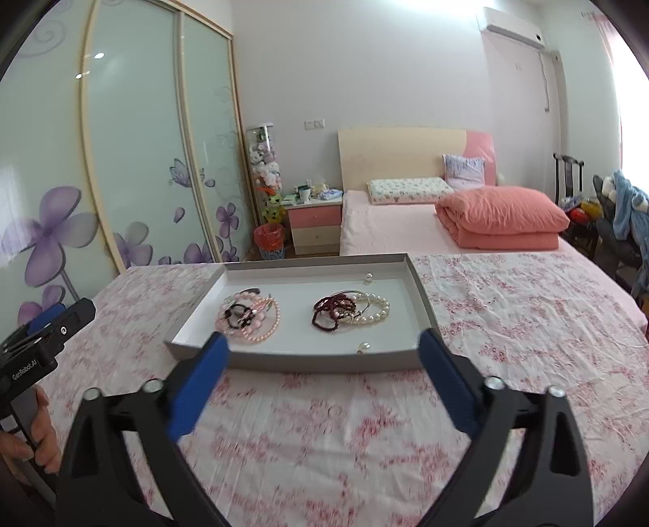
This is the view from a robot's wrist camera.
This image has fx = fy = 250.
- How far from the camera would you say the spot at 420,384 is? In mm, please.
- 217 mm.
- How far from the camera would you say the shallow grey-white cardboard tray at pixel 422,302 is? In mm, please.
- 303 mm.
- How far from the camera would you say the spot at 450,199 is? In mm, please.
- 1217 mm.
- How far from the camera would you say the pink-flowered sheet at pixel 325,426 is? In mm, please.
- 191 mm.
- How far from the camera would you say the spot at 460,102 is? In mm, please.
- 1692 mm.
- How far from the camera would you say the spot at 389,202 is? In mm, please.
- 1735 mm.
